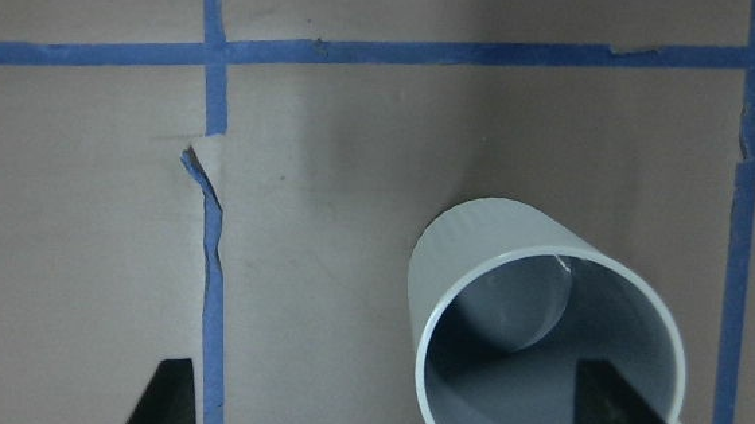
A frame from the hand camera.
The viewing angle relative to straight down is 12 degrees.
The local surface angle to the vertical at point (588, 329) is 1 degree.
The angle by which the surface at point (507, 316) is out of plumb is 88 degrees.
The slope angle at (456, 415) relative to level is 90 degrees.
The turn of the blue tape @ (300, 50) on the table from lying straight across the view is 1 degree.
